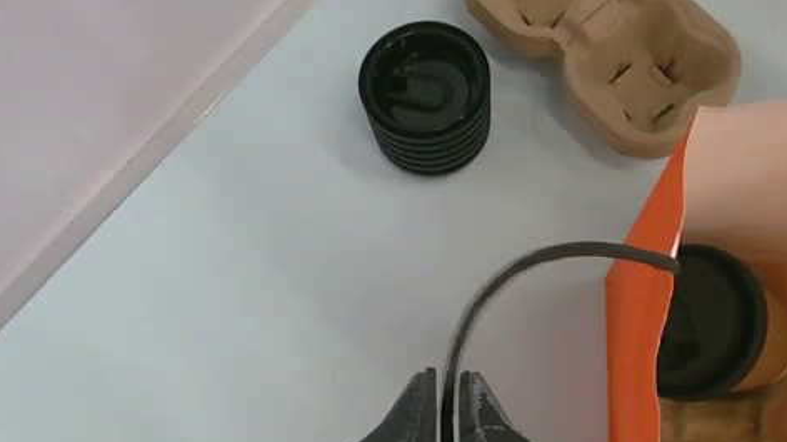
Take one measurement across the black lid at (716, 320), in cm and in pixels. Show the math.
True size ≈ 8.4 cm
Opposite edges: (701, 397), (730, 255)
Apparent size = sqrt((730 - 701)^2 + (397 - 255)^2) = 145 px
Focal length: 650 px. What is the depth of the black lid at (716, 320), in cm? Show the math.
Depth = focal length * true size / apparent size = 650 * 8.4 / 145 = 37.7 cm
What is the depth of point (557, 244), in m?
0.485
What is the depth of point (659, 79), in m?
0.476
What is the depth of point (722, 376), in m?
0.369
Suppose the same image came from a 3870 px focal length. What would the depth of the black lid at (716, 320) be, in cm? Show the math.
Depth = focal length * true size / apparent size = 3870 * 8.4 / 145 = 224.2 cm
